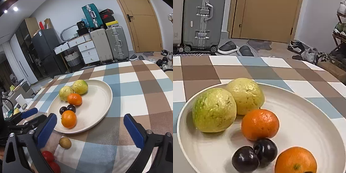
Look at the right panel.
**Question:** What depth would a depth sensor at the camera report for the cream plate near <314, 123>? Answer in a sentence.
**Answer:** The camera is separated from the cream plate near <314, 123> by 26.5 cm.

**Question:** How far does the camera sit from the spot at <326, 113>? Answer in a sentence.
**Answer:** From the look of it, the spot at <326, 113> is 32.1 cm from the camera.

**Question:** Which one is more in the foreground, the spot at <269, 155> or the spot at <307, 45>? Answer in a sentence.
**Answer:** Looking at the spot at <269, 155> and the spot at <307, 45>, what sits nearer the lens is the spot at <269, 155>.

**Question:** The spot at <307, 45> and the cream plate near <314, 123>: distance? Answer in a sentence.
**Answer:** The straight-line distance between the spot at <307, 45> and the cream plate near <314, 123> is 234.0 cm.

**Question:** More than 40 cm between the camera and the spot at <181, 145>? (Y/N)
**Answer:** N.

